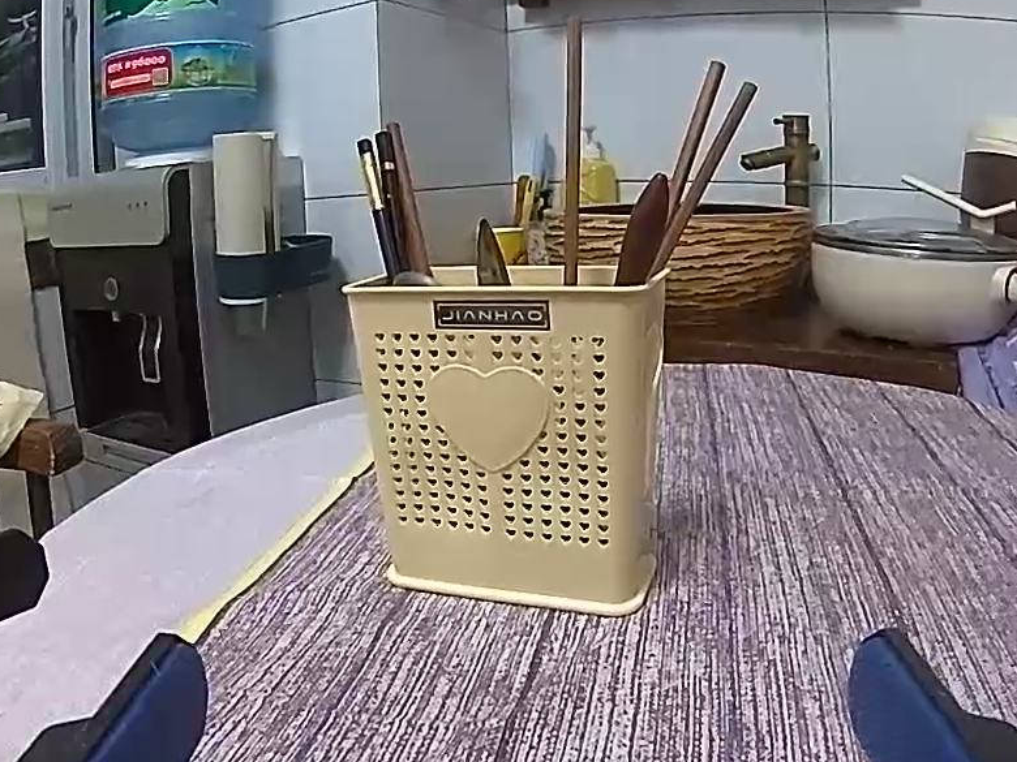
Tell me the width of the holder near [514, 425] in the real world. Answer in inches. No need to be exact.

5in

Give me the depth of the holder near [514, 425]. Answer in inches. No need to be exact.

14in

